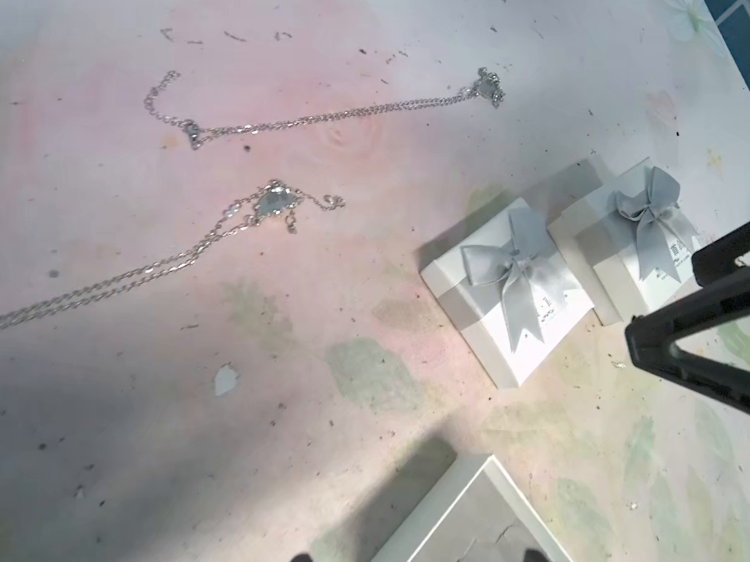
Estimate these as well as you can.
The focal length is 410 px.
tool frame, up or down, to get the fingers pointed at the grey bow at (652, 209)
up

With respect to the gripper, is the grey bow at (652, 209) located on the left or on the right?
right

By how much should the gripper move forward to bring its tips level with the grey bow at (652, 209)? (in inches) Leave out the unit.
7.3

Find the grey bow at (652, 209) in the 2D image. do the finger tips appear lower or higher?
lower

